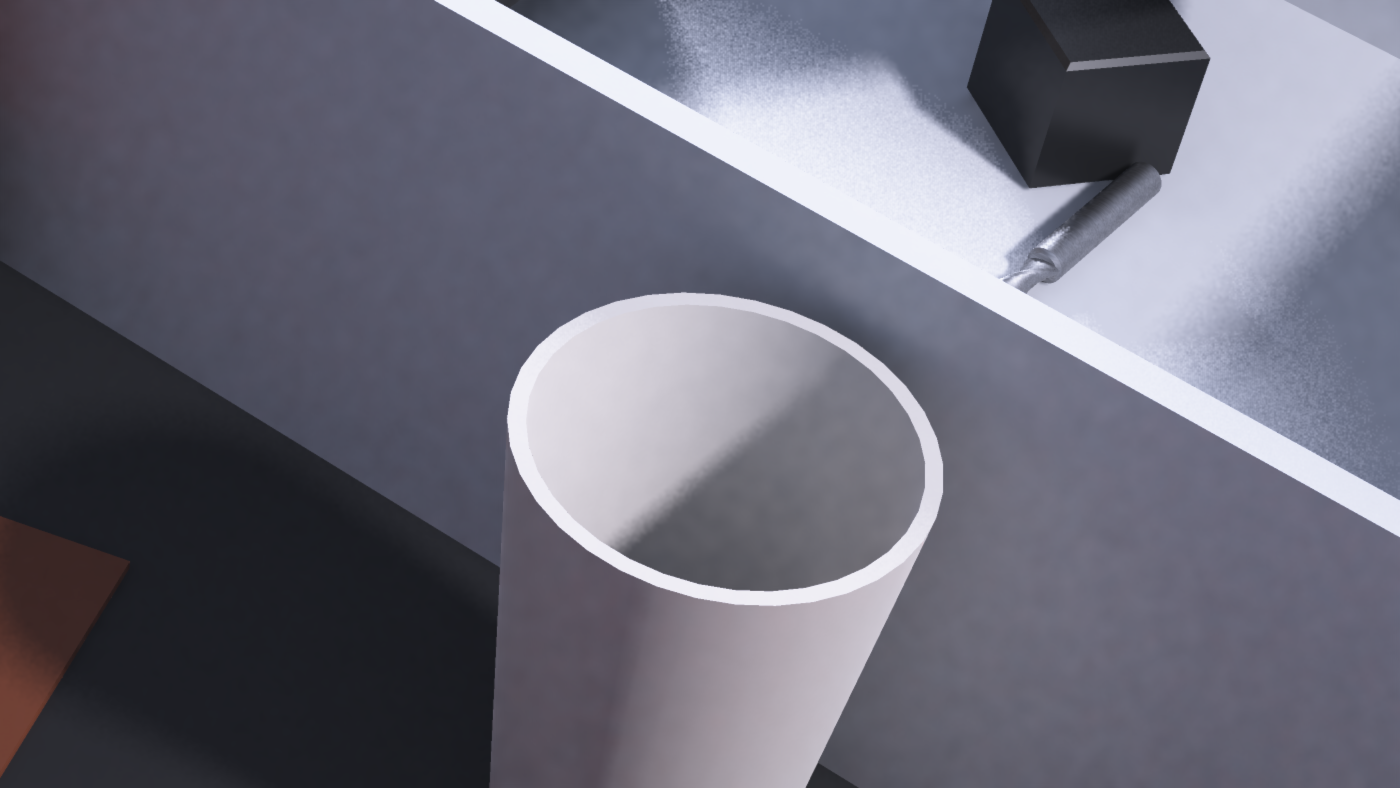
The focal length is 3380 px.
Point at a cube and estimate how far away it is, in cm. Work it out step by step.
Location: (1087, 85)
Opposite edges: (971, 94), (1197, 94)
Size in pixels = 1197 - 971 = 226 px
Physical size ≈ 5.4 cm
Depth = focal length · physical size / size in pixels = 3380 · 5.4 / 226 = 80.8 cm
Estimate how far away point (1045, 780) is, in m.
0.607
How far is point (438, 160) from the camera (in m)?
0.611
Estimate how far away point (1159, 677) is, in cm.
57.8
